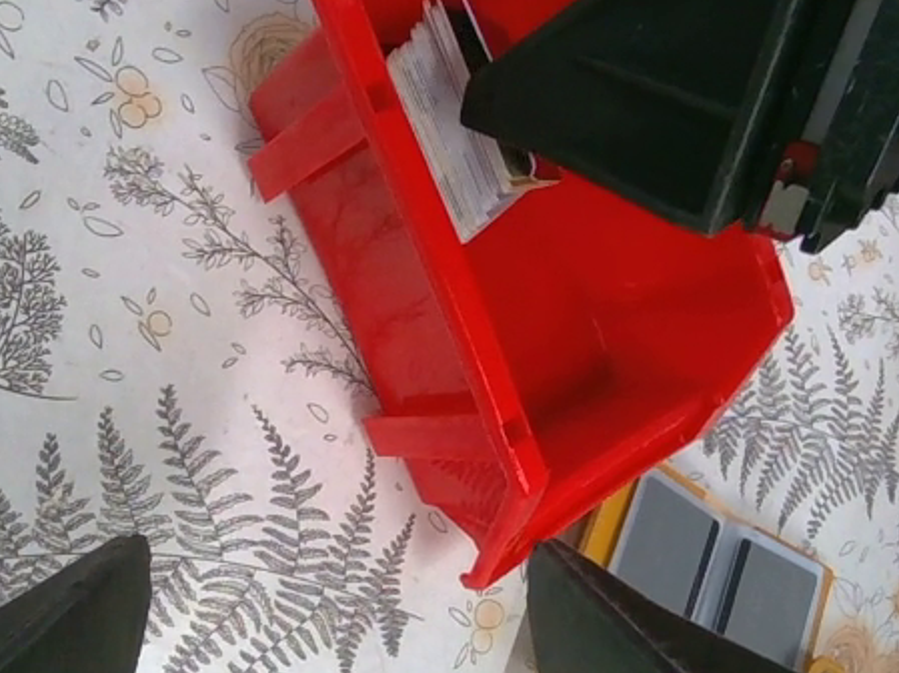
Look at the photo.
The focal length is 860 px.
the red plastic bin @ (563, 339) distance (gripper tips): 20 cm
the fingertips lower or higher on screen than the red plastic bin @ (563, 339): lower
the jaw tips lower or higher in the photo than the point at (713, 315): lower
